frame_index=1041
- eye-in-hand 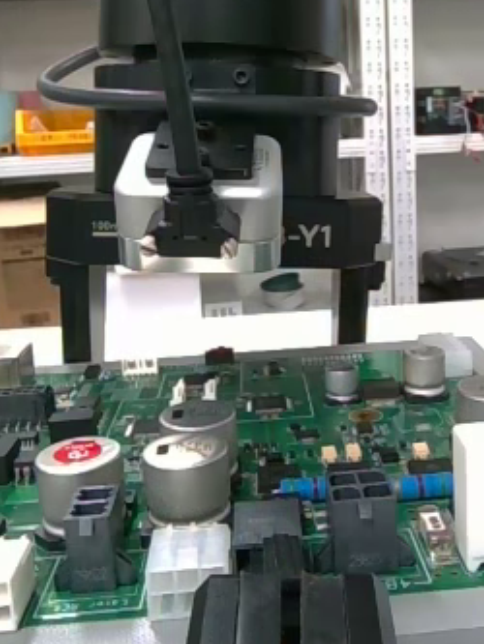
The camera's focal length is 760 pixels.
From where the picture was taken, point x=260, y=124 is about 21.9 cm away.
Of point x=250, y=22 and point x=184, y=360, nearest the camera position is point x=250, y=22.
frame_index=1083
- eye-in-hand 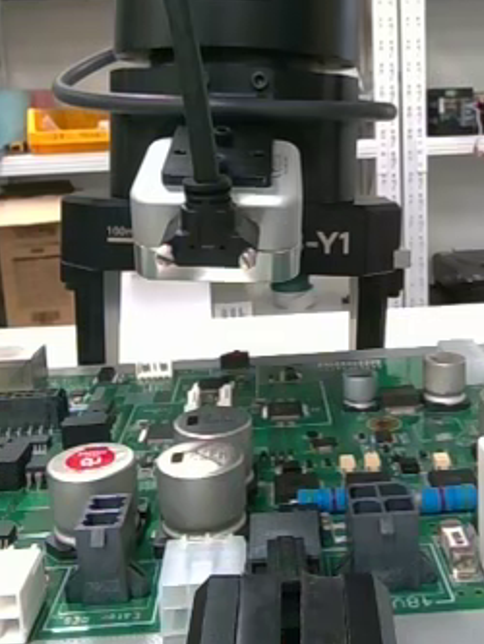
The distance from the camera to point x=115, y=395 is 25.1 cm.
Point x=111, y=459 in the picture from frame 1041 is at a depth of 17.6 cm.
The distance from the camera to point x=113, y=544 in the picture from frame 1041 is 15.8 cm.
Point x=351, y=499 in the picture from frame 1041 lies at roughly 16.0 cm from the camera.
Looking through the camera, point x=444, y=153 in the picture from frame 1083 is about 230.4 cm away.
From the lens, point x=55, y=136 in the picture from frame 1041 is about 231.0 cm away.
